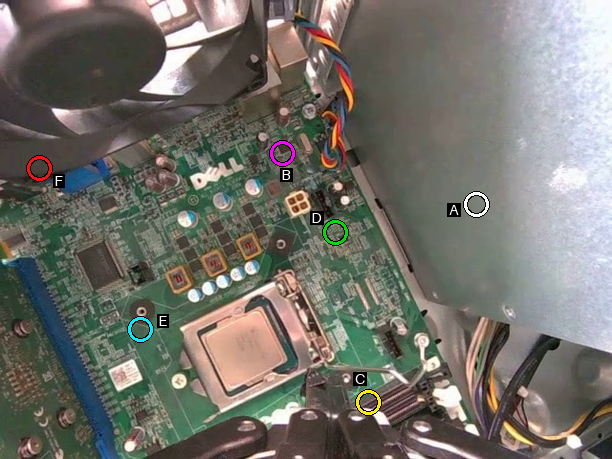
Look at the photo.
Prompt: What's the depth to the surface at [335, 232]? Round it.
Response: 8 inches.

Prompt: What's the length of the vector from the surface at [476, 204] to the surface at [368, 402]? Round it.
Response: 5 inches.

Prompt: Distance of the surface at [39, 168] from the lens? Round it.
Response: 5 inches.

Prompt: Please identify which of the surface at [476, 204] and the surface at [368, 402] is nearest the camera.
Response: The surface at [476, 204].

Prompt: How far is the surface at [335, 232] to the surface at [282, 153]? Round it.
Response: 2 inches.

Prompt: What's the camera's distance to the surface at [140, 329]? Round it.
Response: 7 inches.

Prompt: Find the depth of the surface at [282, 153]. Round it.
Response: 8 inches.

